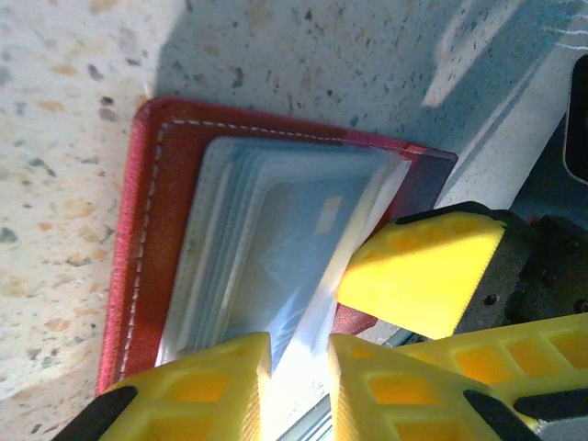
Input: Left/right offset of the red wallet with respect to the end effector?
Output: 2.1 cm left
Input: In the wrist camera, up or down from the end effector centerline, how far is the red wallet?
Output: 5.9 cm up
